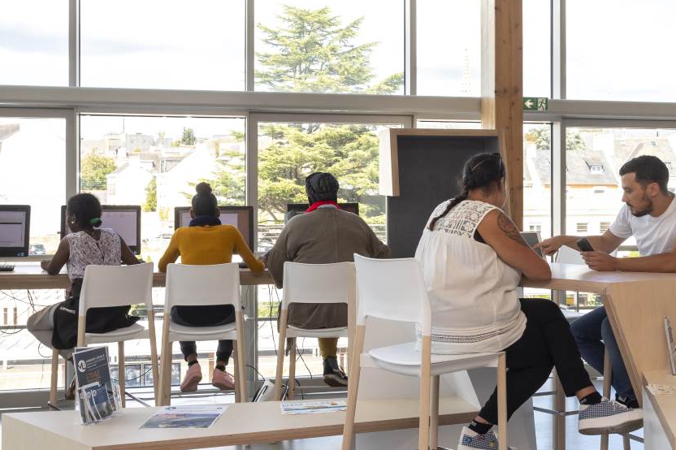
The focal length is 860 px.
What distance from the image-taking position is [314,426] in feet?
10.9

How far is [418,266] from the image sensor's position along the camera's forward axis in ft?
9.10

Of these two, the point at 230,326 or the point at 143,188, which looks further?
the point at 143,188

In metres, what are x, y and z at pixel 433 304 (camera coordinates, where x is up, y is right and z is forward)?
(-0.28, 0.34, 3.01)

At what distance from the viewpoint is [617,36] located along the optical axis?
6.87 meters

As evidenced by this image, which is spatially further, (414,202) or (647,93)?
(647,93)

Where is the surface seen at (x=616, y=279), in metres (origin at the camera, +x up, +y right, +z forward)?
(-0.18, 0.92, 2.82)

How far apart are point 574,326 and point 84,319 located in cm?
257

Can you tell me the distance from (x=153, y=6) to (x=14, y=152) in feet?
4.68

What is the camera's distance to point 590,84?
678 centimetres

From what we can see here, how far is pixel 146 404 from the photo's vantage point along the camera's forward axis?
512cm

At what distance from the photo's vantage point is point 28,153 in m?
5.99

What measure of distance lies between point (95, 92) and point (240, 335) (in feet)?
7.43

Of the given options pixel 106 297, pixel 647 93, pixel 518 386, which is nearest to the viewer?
pixel 518 386

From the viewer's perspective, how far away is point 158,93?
6.04 metres

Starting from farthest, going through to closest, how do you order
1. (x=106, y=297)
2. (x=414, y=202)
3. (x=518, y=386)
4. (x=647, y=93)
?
(x=647, y=93)
(x=414, y=202)
(x=106, y=297)
(x=518, y=386)

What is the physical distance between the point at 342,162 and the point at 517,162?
1262 mm

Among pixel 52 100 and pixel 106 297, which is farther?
pixel 52 100

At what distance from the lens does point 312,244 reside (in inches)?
198

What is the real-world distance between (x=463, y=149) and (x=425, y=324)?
3238mm

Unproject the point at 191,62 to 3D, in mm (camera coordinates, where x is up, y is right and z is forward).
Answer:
(1156, -1041, 6273)

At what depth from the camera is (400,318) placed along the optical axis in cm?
284

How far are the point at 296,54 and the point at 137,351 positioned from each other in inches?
95.3
